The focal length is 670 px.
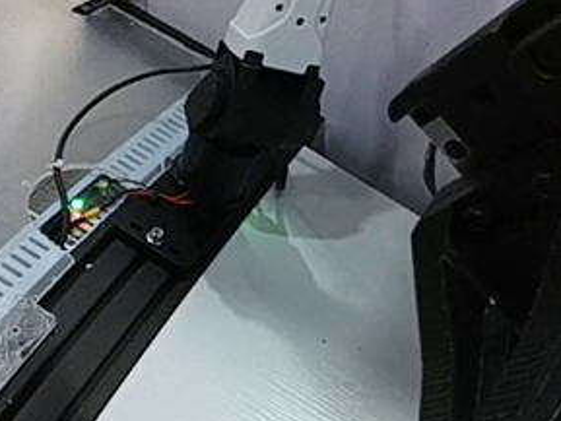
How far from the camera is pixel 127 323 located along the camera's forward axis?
455mm

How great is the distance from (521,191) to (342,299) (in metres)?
0.433

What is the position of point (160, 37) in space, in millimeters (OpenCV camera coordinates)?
(-141, -199, 745)

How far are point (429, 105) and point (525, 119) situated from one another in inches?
1.09

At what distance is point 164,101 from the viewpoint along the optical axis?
661 millimetres

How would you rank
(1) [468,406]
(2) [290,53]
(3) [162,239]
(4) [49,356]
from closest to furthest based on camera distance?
(1) [468,406] → (4) [49,356] → (2) [290,53] → (3) [162,239]

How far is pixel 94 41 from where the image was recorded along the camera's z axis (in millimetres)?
687

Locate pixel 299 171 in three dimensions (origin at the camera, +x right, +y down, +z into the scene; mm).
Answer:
(19, -39, 669)

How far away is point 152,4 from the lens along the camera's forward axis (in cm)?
74.8

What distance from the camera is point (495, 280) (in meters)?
0.140

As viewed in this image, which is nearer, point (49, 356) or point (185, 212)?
point (49, 356)

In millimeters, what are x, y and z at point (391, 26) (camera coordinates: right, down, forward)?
(108, -188, 652)

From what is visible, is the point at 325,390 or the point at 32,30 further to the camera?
the point at 32,30

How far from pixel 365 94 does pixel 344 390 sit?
0.337m

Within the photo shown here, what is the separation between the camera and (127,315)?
460 mm

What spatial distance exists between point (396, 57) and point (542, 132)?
21.85 inches

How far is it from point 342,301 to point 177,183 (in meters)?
0.172

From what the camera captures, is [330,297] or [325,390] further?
[330,297]

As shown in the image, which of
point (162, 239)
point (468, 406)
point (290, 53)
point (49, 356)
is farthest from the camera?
point (162, 239)

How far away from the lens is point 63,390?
396mm

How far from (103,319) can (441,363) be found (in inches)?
14.36

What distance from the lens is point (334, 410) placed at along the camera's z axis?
47.0cm

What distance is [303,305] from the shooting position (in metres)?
0.535
